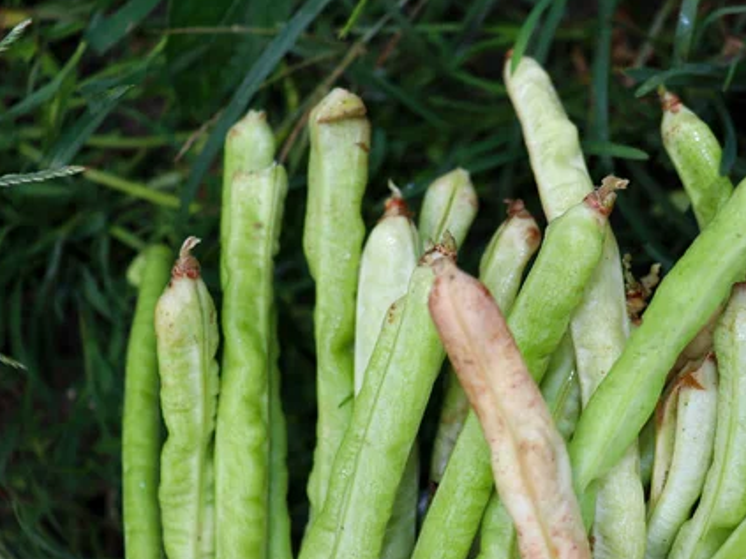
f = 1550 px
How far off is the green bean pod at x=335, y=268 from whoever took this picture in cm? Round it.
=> 52 centimetres.
